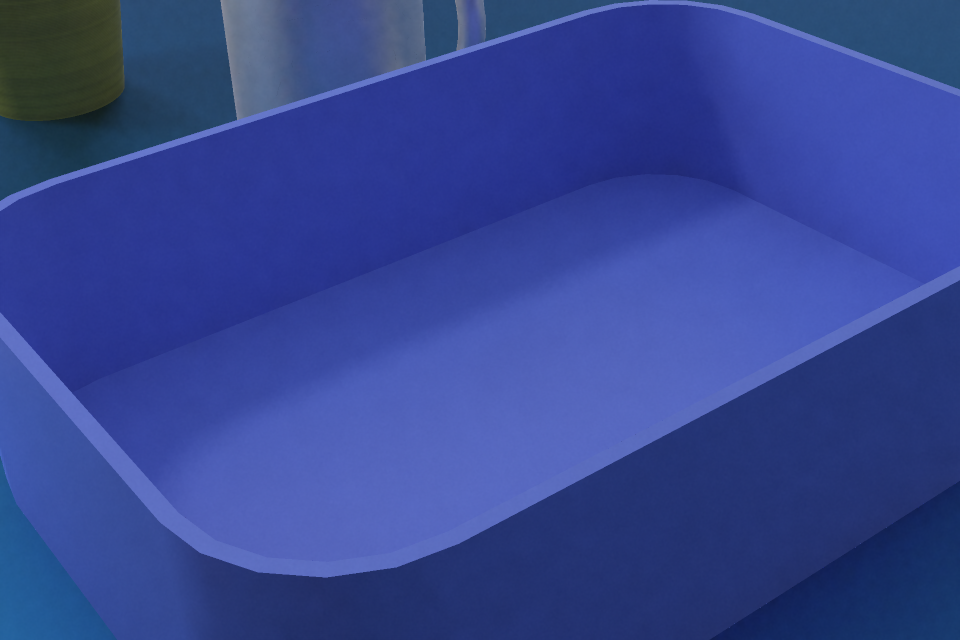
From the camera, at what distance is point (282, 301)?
45.3cm

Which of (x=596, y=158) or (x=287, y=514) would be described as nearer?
(x=287, y=514)

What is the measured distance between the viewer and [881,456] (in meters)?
0.343

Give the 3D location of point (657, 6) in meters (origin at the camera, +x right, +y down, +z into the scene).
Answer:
(0.061, -0.108, 0.487)

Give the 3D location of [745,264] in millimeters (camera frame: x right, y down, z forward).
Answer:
(87, -18, 466)

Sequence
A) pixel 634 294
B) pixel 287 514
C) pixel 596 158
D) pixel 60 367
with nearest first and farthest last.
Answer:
pixel 287 514 < pixel 60 367 < pixel 634 294 < pixel 596 158

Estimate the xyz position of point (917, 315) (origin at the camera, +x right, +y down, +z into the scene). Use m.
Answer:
(0.100, -0.001, 0.325)

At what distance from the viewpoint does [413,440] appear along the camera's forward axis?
0.392 metres

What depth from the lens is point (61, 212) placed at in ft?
1.287

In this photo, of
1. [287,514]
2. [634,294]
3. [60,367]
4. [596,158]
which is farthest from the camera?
[596,158]

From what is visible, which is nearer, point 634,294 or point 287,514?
point 287,514

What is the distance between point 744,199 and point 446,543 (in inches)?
10.88

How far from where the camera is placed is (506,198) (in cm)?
49.4

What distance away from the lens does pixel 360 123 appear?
44.2 centimetres

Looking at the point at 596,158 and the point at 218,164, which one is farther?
the point at 596,158

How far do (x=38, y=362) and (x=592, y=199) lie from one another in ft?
0.797

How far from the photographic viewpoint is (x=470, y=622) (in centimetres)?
27.1

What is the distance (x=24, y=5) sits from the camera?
0.556 metres

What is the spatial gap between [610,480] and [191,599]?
84 mm

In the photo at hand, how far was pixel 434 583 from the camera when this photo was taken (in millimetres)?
261

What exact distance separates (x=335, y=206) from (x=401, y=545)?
134 mm

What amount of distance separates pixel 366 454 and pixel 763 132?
19.1 centimetres

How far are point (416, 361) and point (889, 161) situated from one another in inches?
6.36
